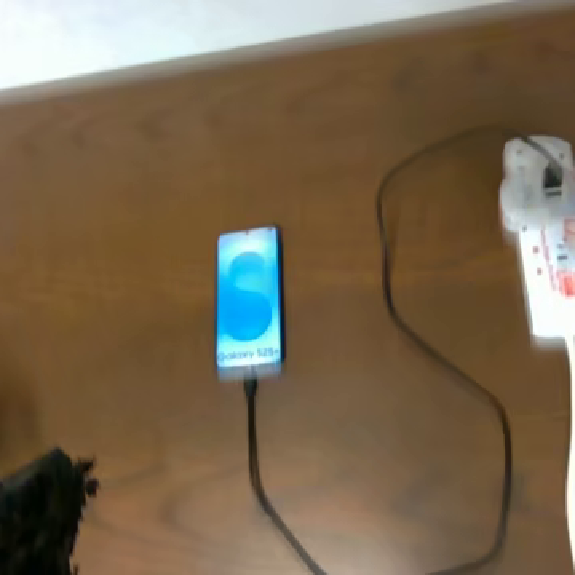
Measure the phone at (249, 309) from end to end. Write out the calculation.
Real span ≈ 16.2 cm
Edge pixels: (249, 230), (249, 376)
Span in pixels = 376 - 230 = 146 px
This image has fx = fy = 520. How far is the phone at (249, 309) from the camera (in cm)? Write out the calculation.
Distance from the camera = focal length × real span / span in pixels = 520 × 16.2 / 146 = 57.7 cm
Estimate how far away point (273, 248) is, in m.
0.58
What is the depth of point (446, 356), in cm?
50.8
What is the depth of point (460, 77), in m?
0.60
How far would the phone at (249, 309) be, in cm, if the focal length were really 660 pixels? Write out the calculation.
Distance from the camera = focal length × real span / span in pixels = 660 × 16.2 / 146 = 73.2 cm
